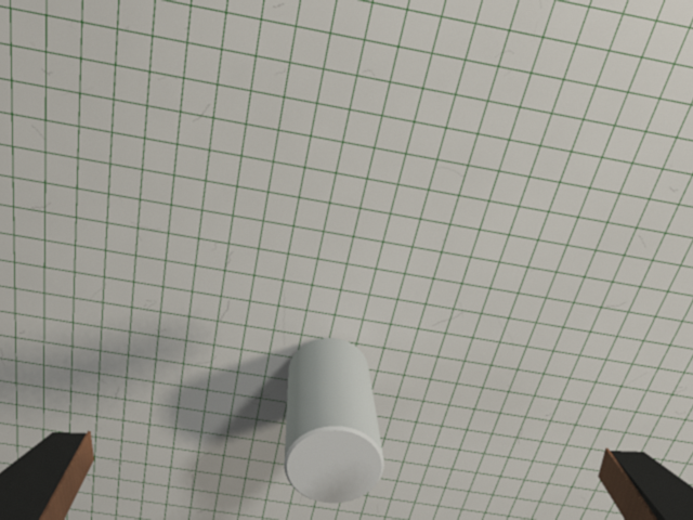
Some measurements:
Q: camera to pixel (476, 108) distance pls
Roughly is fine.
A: Approx. 22 centimetres
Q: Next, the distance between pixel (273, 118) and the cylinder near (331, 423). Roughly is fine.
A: Approx. 11 centimetres
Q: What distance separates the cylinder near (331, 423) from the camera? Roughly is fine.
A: Approx. 20 centimetres
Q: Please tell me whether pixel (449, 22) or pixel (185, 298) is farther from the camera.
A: Pixel (185, 298)
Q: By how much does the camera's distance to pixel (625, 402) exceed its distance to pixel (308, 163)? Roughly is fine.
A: Approx. 5 centimetres
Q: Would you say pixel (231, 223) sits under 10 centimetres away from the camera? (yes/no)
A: No
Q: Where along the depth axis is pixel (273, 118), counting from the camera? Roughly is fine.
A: Approx. 21 centimetres
